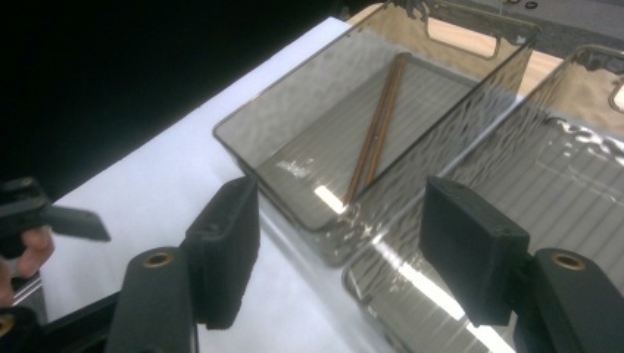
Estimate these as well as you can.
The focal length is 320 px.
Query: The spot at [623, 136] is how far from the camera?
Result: Around 10.5 inches
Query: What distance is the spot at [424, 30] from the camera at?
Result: Around 14.2 inches
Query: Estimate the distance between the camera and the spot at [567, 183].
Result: Around 10.3 inches
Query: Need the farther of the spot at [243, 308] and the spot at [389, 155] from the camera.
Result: The spot at [389, 155]
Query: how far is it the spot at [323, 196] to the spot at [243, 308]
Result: Around 4.8 inches
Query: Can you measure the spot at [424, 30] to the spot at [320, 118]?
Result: Around 6.1 inches
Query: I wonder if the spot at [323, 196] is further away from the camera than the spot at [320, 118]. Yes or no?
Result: No
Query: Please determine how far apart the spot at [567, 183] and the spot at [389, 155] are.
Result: Around 5.8 inches
